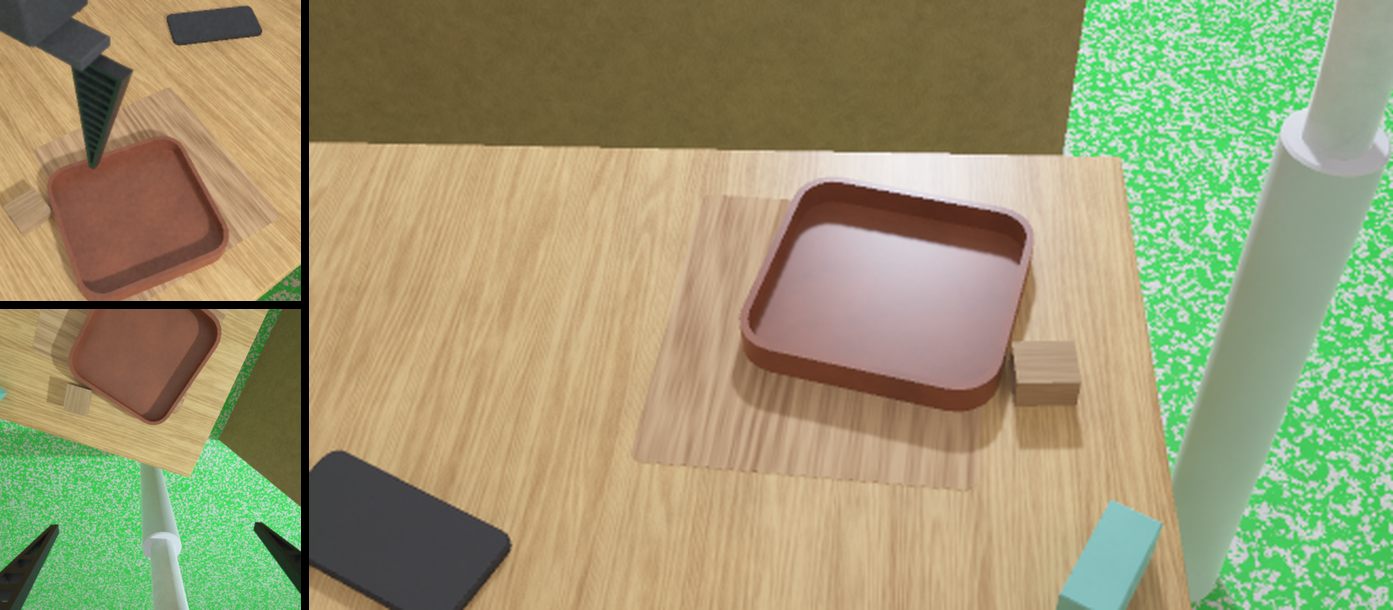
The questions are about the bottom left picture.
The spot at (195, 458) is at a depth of 44.3 cm.
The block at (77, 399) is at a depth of 36.2 cm.
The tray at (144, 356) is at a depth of 36.5 cm.
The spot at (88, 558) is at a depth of 141.2 cm.
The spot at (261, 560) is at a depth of 149.9 cm.
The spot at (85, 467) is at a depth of 117.7 cm.
